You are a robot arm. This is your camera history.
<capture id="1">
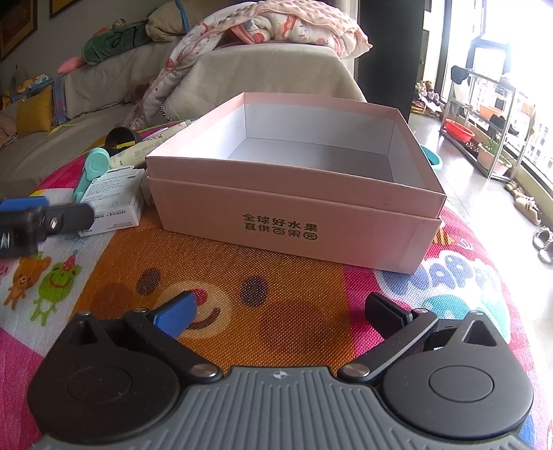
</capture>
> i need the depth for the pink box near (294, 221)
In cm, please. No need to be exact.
Along the camera's viewing axis, the pink box near (294, 221) is 16 cm out.
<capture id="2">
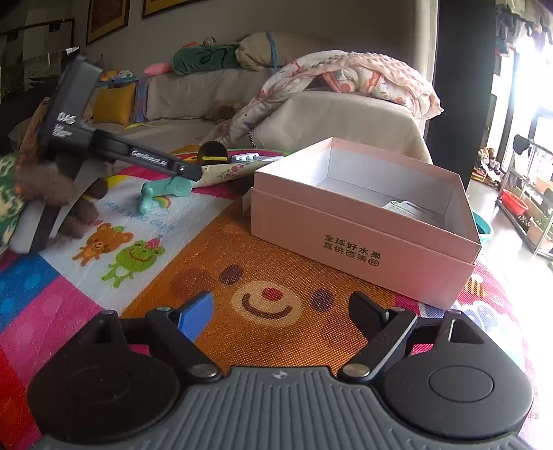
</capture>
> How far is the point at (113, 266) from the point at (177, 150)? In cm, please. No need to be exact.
distance from the point at (113, 266) to the point at (177, 150) is roughly 37 cm
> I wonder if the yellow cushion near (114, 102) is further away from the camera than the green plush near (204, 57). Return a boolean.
true
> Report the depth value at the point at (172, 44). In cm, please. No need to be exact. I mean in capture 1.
From the lens, the point at (172, 44) is about 78 cm away.
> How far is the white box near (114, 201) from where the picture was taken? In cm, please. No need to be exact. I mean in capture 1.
Relative to the camera, the white box near (114, 201) sits at a depth of 19 cm.
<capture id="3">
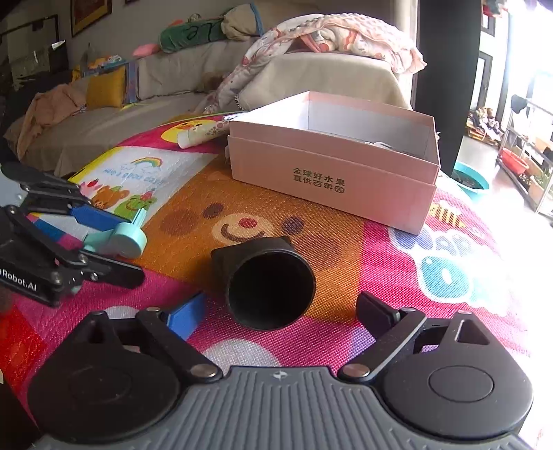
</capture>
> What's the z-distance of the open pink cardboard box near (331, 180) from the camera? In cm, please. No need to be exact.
The open pink cardboard box near (331, 180) lies at roughly 21 cm from the camera.
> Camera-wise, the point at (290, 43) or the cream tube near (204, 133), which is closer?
Of the point at (290, 43) and the cream tube near (204, 133), the camera is closer to the cream tube near (204, 133).
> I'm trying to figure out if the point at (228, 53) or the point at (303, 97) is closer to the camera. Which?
Of the two, the point at (228, 53) and the point at (303, 97), the one nearest the camera is the point at (303, 97).
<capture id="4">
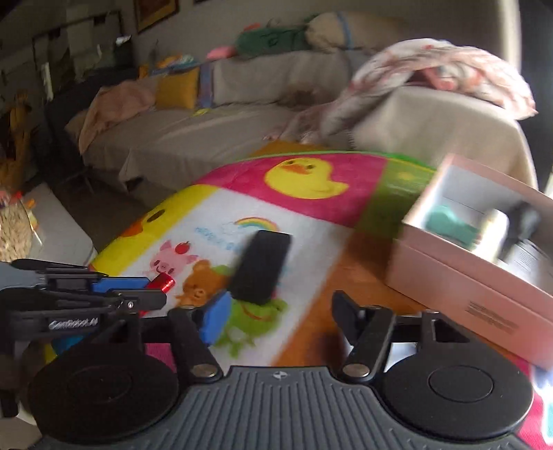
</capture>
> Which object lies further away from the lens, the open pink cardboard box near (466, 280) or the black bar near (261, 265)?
Between the open pink cardboard box near (466, 280) and the black bar near (261, 265), the greater distance from the camera belongs to the black bar.
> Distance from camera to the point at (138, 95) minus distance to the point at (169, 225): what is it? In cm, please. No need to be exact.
With the point at (169, 225) set to zero depth, the point at (138, 95) sits at 122 cm.
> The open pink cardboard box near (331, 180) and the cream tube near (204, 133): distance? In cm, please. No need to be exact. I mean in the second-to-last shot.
The estimated distance from the cream tube near (204, 133) to the open pink cardboard box near (331, 180) is 21 cm.
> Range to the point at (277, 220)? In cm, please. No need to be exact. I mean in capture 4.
The point at (277, 220) has a depth from the camera of 29 cm.
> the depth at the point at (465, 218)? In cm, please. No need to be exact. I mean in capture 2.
The point at (465, 218) is at a depth of 20 cm.
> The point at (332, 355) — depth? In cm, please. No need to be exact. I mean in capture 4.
As far as I can tell, the point at (332, 355) is 17 cm from the camera.
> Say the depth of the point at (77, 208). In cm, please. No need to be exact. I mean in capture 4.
The point at (77, 208) sits 136 cm from the camera.
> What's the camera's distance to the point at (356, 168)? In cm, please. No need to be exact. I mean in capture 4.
The distance between the camera and the point at (356, 168) comes out to 38 cm.
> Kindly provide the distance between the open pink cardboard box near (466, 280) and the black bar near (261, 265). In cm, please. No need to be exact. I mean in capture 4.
The open pink cardboard box near (466, 280) and the black bar near (261, 265) sit about 17 cm from each other.
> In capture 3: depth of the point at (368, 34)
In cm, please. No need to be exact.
The camera is separated from the point at (368, 34) by 39 cm.
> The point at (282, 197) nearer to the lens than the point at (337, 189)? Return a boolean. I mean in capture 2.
true
